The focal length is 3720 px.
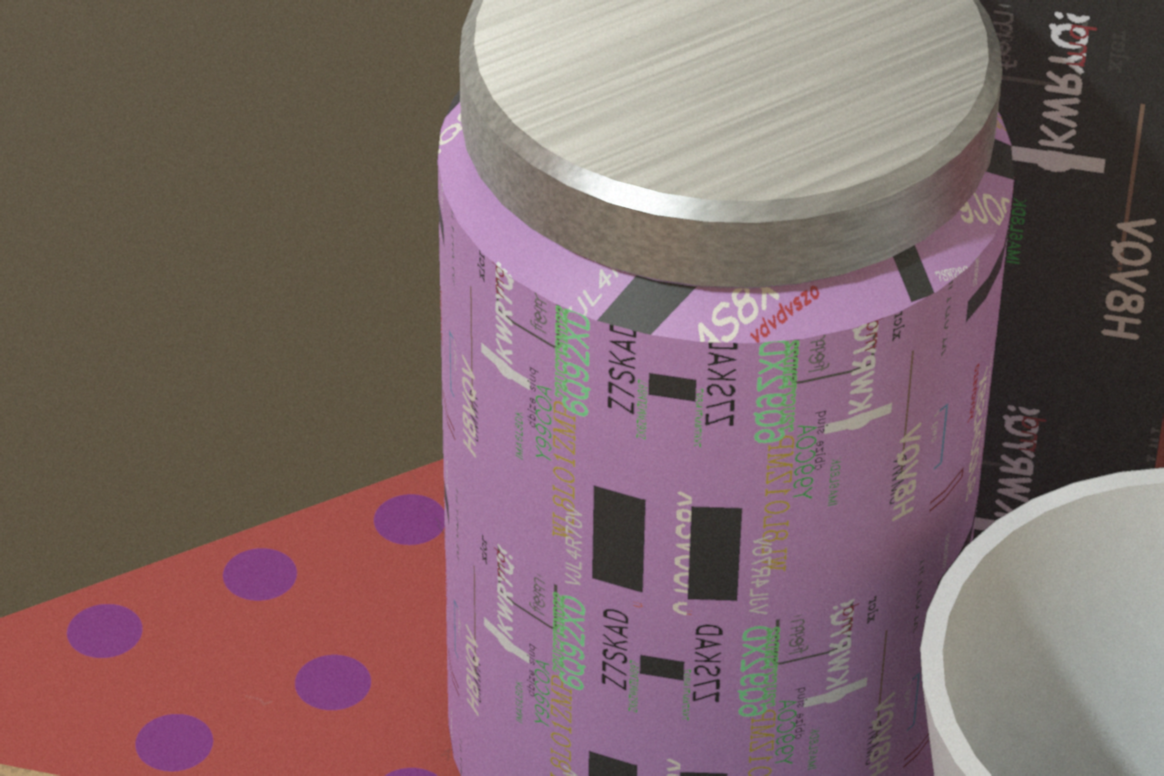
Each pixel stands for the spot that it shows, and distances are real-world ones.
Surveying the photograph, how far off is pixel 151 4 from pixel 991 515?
0.413m

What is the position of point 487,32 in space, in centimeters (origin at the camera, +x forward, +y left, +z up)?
(50.9, 1.3, 4.9)

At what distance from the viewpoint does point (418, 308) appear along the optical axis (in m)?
1.083

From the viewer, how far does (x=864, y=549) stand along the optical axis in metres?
0.525

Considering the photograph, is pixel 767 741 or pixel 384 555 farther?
pixel 384 555

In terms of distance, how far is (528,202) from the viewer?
0.496 metres

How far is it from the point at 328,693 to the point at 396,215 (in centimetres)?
45.5

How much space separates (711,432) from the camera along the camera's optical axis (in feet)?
1.650

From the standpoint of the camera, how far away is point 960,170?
49.6 centimetres

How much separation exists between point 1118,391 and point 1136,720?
0.188 feet

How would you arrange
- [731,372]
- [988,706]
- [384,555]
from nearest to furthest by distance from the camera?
[731,372], [988,706], [384,555]

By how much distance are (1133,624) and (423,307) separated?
0.550m

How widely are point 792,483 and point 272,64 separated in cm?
51.1

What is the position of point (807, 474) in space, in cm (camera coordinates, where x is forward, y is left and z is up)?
(51.0, -3.1, -1.2)

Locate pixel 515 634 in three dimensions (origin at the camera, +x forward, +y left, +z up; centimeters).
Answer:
(54.7, 1.0, -3.6)

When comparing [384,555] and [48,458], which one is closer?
[384,555]

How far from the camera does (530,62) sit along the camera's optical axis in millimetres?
504

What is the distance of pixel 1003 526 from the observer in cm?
53.2

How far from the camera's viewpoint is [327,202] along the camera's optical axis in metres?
1.040

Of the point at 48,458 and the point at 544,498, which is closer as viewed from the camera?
the point at 544,498

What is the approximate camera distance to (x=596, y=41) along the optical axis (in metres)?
0.508

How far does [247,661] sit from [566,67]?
154 mm

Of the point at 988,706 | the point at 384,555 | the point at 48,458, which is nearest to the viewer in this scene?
the point at 988,706
